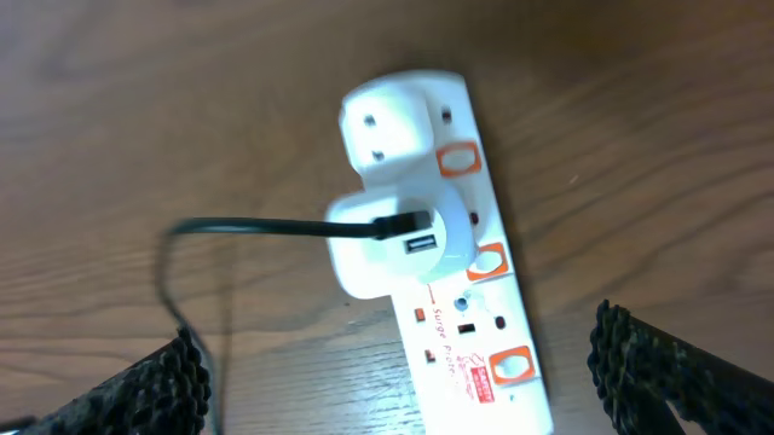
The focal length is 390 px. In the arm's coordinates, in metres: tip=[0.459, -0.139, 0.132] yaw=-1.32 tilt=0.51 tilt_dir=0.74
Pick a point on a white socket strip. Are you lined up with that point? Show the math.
White socket strip: pixel (472, 355)
Spot straight below the gripper: (441, 286)
Gap right in the picture: about 0.017 m
Gap up in the picture: about -0.036 m
Picture right, in the arm's axes = (cos(yaw), sin(yaw)) = (cos(-1.32), sin(-1.32)) = (0.248, -0.969)
Picture up, in the arm's axes = (-sin(yaw), cos(yaw)) = (0.969, 0.248)
Move = gap right * picture right + gap up * picture up = 0.017 * (0.248, -0.969) + (-0.036) * (0.969, 0.248) = (-0.031, -0.025) m
Goal = tip + move = (0.459, -0.139) + (-0.031, -0.025) = (0.428, -0.164) m
Length of the move = sqrt((-0.031)^2 + (-0.025)^2) = 0.040 m
Lined up (within 0.02 m)? 0.040 >= 0.02, so no
